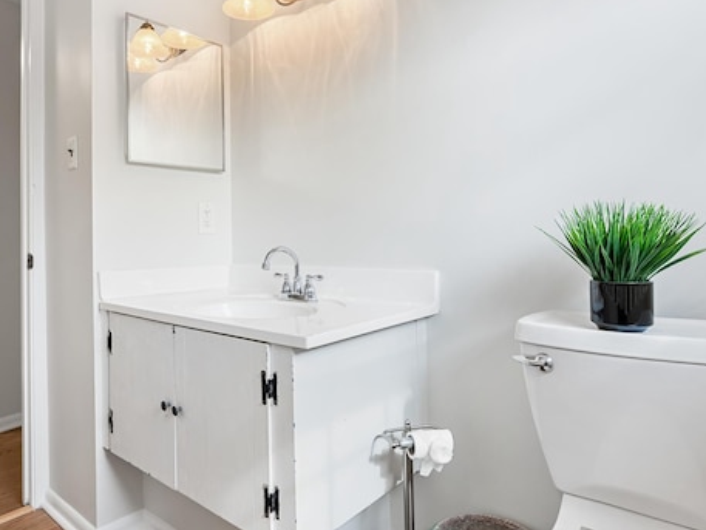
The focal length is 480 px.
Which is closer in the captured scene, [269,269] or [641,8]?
[641,8]

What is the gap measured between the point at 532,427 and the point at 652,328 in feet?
1.39

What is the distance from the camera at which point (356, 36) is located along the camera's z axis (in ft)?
4.97

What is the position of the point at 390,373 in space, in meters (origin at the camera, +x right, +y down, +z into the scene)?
(0.09, 0.28, 1.27)

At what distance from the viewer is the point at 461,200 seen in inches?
53.0

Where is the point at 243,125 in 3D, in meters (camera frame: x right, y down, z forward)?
(-0.43, -0.55, 1.85)

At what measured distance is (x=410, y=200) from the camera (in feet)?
4.72

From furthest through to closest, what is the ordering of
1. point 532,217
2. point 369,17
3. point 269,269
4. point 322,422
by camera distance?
point 269,269
point 369,17
point 532,217
point 322,422

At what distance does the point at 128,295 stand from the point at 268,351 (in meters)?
0.79

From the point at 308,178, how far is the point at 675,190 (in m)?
1.04

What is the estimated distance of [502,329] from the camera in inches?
51.4

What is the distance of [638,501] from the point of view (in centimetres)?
97

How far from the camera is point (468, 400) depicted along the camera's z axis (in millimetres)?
1371

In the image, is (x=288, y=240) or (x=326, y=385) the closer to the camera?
(x=326, y=385)

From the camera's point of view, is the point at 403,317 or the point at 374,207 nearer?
the point at 403,317

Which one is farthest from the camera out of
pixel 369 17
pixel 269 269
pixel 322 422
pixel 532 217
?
pixel 269 269

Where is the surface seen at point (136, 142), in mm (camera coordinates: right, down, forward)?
(-738, -417, 1578)

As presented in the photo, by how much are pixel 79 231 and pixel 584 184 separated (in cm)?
151

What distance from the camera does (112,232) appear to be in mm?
1521

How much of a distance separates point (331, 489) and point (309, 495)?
0.07m

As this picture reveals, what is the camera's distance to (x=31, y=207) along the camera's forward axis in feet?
5.55

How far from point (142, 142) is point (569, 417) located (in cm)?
148

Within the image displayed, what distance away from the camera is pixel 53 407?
5.71 ft
